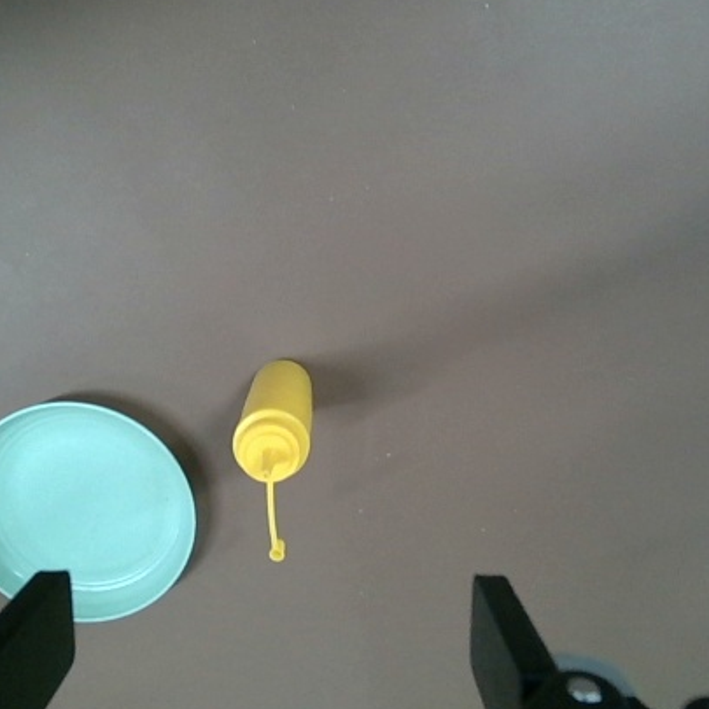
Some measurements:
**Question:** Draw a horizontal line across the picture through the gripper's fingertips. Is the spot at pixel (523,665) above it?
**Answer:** Nope.

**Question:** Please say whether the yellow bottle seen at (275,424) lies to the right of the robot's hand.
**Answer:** Nope.

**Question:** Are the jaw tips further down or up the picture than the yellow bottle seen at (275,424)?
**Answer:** Down.

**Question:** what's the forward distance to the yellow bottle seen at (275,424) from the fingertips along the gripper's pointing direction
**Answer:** 9.6 inches.

